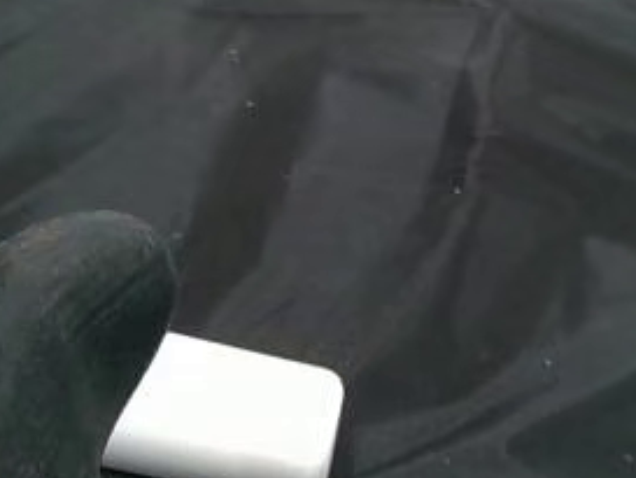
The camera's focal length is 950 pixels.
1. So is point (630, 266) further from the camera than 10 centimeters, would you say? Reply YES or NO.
YES.
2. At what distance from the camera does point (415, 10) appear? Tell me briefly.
39 centimeters or so.
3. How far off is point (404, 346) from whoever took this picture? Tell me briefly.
Maybe 23 centimeters.
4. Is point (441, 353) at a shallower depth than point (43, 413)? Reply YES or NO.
NO.
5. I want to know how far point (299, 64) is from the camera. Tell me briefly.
Looks like 34 centimeters.
